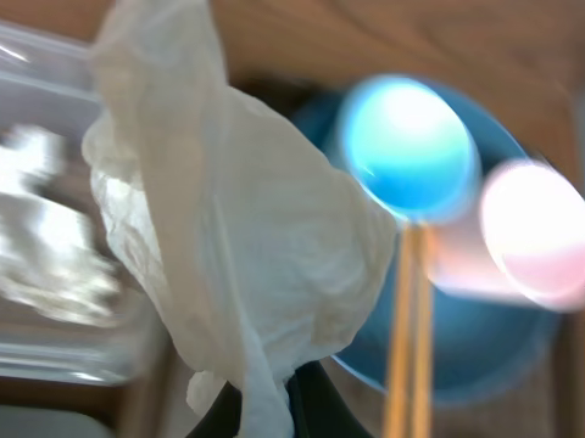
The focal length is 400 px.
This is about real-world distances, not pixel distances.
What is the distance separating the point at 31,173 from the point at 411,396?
0.25 m

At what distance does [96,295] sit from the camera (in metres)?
0.22

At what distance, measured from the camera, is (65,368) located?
0.707 feet

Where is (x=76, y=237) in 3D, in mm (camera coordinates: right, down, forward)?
(-127, 11, 226)

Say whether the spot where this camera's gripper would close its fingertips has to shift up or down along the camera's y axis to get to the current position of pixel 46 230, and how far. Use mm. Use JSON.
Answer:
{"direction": "up", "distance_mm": 27}

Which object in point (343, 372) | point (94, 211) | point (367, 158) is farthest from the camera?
point (343, 372)

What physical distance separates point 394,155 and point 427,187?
2.4 cm

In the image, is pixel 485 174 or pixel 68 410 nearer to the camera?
pixel 68 410

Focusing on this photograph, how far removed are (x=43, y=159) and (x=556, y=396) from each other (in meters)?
0.39

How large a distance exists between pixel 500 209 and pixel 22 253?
0.861 ft

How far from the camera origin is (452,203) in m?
0.21

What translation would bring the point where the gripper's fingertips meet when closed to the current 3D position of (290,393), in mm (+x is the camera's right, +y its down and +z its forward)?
(5, -3, -25)

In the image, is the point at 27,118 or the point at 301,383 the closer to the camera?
the point at 301,383

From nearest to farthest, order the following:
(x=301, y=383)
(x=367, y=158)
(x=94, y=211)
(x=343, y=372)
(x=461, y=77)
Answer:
(x=301, y=383) → (x=367, y=158) → (x=94, y=211) → (x=343, y=372) → (x=461, y=77)

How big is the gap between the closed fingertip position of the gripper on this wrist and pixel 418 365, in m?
0.15

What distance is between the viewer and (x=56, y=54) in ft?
0.55

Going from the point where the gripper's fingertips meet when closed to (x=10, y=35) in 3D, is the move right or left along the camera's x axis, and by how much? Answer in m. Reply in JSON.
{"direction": "left", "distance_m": 0.112}

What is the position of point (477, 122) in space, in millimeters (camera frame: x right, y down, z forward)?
(127, -67, 278)

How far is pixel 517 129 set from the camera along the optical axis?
1.153 ft

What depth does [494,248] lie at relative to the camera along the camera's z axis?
20.7cm

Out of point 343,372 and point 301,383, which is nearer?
point 301,383

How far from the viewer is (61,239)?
22.3 centimetres

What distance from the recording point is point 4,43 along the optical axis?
162mm

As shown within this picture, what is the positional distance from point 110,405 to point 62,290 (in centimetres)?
7.1

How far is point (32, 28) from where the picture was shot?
0.26 m

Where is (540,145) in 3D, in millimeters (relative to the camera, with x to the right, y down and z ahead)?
(217, -65, 355)
